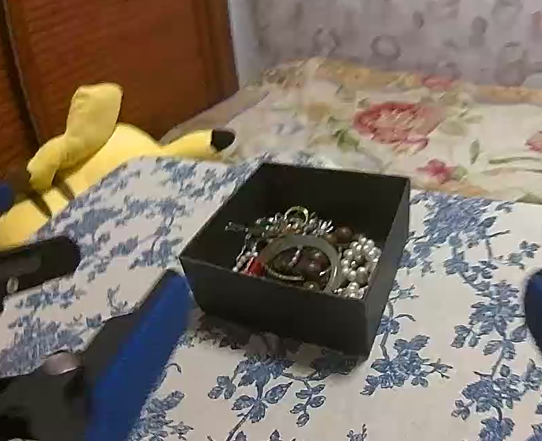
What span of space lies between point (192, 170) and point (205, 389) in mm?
290

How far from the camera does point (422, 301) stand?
0.923 feet

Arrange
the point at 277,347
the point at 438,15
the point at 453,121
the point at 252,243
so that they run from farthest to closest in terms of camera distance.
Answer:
the point at 438,15 → the point at 453,121 → the point at 252,243 → the point at 277,347

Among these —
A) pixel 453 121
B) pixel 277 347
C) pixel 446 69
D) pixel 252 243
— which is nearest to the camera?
pixel 277 347

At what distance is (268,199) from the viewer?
37.2 centimetres

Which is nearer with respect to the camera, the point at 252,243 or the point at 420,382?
the point at 420,382

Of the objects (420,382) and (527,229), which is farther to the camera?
(527,229)

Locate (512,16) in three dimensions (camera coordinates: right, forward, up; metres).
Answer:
(1.126, 1.593, 0.959)

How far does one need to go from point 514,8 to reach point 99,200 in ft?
6.484

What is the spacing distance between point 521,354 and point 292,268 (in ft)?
0.553

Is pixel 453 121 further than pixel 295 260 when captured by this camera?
Yes

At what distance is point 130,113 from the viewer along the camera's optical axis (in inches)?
44.95

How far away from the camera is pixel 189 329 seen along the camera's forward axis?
0.991 feet

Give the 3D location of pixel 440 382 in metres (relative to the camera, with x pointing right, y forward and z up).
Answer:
(0.097, 0.229, -0.102)

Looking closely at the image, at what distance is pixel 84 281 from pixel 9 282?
235mm

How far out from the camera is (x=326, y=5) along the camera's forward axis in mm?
2002

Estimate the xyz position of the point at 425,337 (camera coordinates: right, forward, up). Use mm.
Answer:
(98, 258, -79)

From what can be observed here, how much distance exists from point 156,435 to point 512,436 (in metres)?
0.207

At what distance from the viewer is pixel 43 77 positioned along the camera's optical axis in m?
0.850

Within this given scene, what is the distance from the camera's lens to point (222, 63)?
1476 millimetres

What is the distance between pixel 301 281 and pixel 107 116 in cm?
59.6

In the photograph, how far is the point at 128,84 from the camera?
110.7 cm

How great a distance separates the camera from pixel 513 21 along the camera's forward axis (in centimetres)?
160.6
